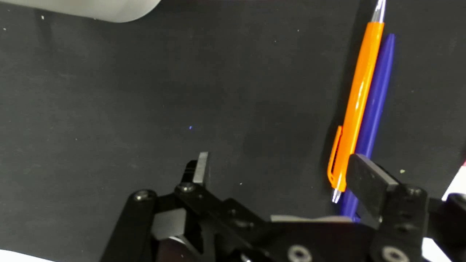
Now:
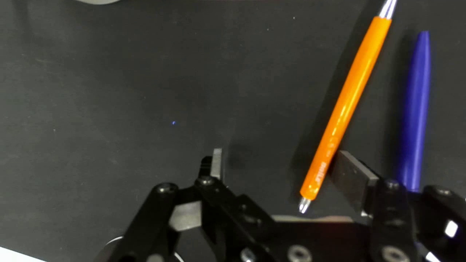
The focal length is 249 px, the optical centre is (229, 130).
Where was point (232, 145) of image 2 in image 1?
[245, 146]
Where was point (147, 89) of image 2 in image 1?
[165, 98]
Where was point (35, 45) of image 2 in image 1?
[58, 61]
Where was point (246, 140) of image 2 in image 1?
[258, 141]
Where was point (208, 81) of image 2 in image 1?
[221, 89]
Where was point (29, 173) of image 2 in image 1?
[51, 180]
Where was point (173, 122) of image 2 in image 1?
[190, 127]
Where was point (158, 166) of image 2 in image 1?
[176, 168]
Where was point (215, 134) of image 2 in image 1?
[229, 137]
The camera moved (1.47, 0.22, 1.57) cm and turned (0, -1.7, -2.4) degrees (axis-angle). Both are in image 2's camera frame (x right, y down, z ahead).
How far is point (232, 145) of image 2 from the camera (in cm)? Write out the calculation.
Match in image 1: (245, 146)
Lens distortion: small
Corrected for the turn = (245, 146) rotated by (0, 1.7, 2.4) degrees = (252, 147)
Shift in x = 252 − 232 = 20 px
Pixels from centre = 252 − 229 = 23 px
Depth = (focal length × move right − pixels from centre × move ahead) / shift = (249 × 1.47 − 23 × 1.57) / 20 = (366.03 − 36.11) / 20 = 329.92 / 20 = 16.5 cm
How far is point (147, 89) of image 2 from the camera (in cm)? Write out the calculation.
Match in image 1: (165, 98)
Lens distortion: small
Corrected for the turn = (165, 98) rotated by (0, 1.7, 2.4) degrees = (174, 96)
Shift in x = 174 − 147 = 27 px
Pixels from centre = 174 − 229 = -55 px
Depth = (focal length × move right − pixels from centre × move ahead) / shift = (249 × 1.47 − (-55) × 1.57) / 27 = (366.03 − (-86.35)) / 27 = 452.38 / 27 = 16.8 cm
